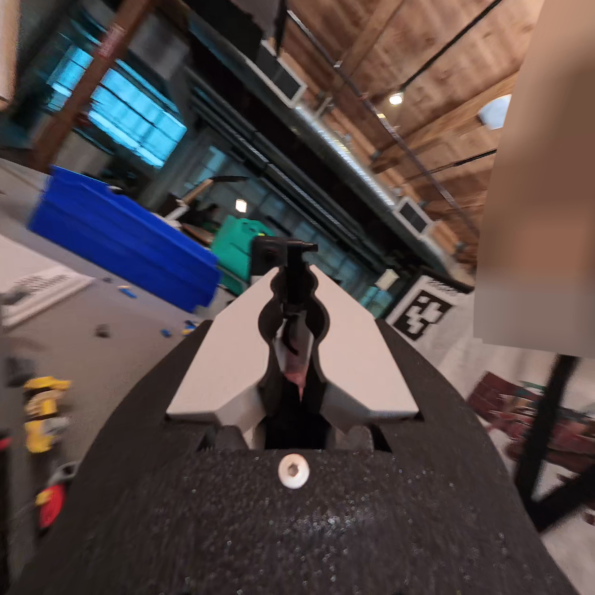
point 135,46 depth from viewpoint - 430 cm.
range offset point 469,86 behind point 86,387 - 232 cm.
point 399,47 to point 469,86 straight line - 83 cm.
